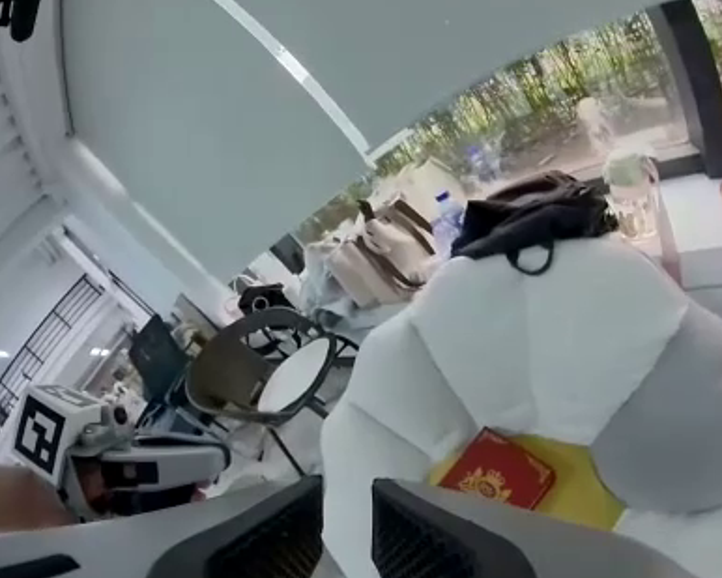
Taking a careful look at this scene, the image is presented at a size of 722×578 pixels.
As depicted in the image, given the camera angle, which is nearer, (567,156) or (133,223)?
(567,156)

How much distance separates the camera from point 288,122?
871mm

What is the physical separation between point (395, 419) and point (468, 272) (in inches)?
14.39

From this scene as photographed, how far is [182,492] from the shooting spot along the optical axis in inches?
7.23

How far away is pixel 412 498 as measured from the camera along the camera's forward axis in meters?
0.08

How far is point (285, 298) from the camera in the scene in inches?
55.65

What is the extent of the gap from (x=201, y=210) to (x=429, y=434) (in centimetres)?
161.7

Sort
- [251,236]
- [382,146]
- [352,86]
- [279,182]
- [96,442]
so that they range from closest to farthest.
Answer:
[96,442], [352,86], [382,146], [279,182], [251,236]

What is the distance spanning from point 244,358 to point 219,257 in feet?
3.20

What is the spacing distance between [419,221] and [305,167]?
17.45 inches

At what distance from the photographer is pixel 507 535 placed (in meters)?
0.05

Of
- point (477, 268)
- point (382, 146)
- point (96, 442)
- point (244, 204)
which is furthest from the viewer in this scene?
point (244, 204)

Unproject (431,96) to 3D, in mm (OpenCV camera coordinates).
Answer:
(174, -476, 644)

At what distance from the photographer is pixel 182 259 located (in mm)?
1992

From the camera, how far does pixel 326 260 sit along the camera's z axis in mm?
908

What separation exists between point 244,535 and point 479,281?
0.51 meters

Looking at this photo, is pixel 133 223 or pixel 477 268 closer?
pixel 477 268

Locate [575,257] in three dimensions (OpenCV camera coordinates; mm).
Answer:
(320, -58, 379)

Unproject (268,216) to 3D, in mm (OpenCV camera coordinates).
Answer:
(-419, -344, 1263)

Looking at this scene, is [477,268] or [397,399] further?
[397,399]

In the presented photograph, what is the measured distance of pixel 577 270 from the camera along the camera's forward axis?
375 mm

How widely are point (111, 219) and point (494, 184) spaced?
2590 millimetres

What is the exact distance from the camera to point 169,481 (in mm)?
169
